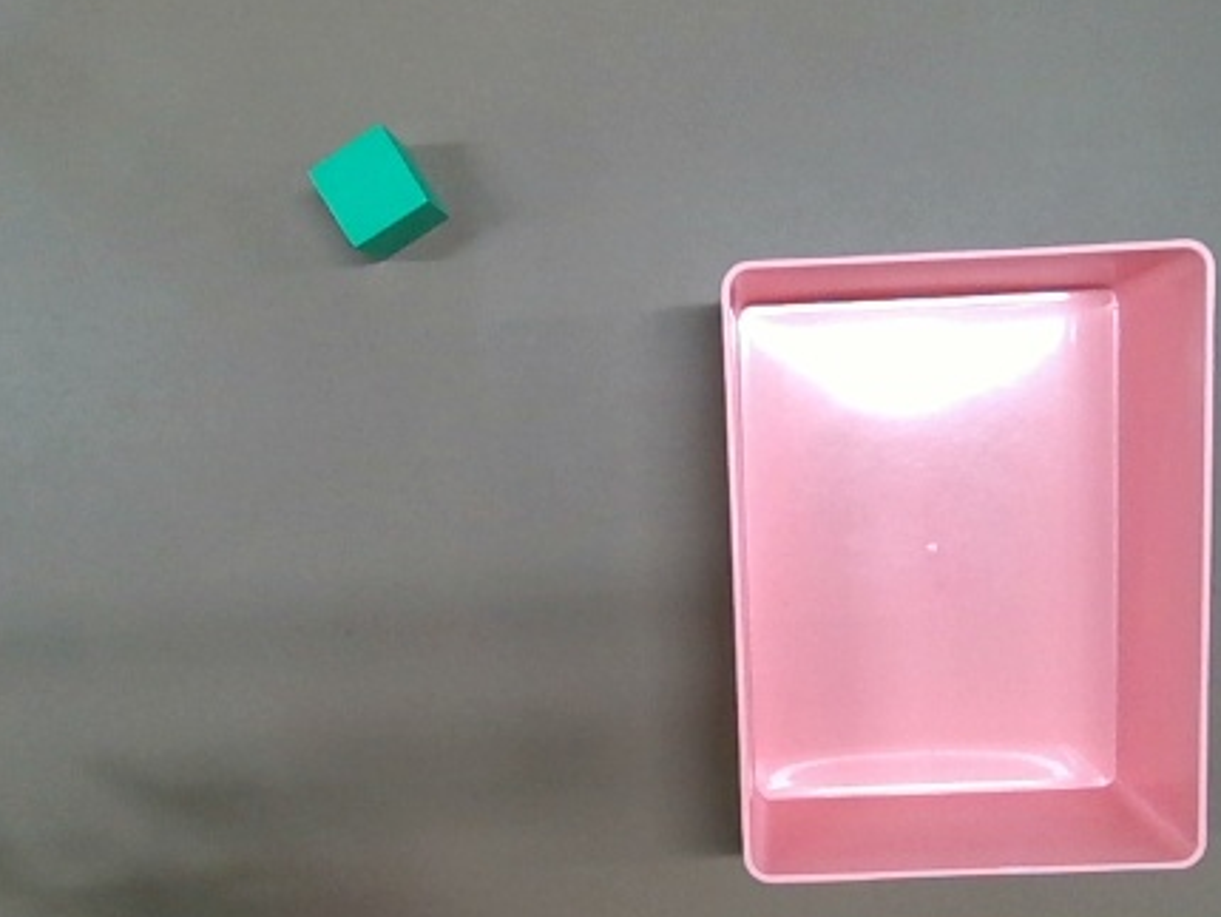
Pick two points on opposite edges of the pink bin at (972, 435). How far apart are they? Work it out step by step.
True span ≈ 25.6 cm
Opposite edges: (737, 571), (1208, 553)
Span in the image = sqrt((1208 - 737)^2 + (571 - 553)^2) = 471 px
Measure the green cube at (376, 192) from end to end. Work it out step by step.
True span ≈ 6.0 cm
Opposite edges: (346, 147), (409, 242)
Span in the image = sqrt((409 - 346)^2 + (242 - 147)^2) = 114 px
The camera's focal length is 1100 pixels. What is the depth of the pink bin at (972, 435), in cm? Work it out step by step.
Depth = focal length * true span / span in the image = 1100 * 25.6 / 471 = 59.8 cm
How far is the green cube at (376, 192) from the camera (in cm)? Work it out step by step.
Depth = focal length * true span / span in the image = 1100 * 6.0 / 114 = 57.9 cm
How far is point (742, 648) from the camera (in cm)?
58.6
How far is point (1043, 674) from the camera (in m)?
0.66
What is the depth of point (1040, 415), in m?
0.64
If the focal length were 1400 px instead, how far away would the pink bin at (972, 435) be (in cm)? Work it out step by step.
Depth = focal length * true span / span in the image = 1400 * 25.6 / 471 = 76.1 cm
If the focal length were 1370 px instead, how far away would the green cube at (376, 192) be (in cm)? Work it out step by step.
Depth = focal length * true span / span in the image = 1370 * 6.0 / 114 = 72.1 cm
